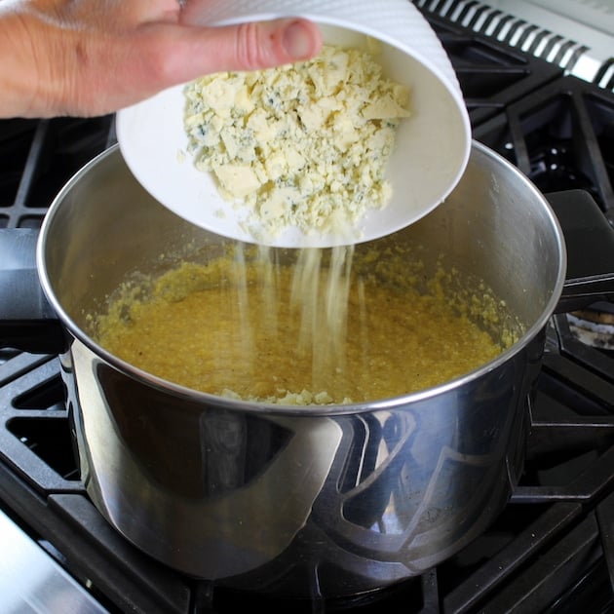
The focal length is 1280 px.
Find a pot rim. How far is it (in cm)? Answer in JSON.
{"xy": [301, 408], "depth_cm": 55.8}
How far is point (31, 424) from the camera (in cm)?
74.9
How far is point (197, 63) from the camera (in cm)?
56.6
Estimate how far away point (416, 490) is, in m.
0.613
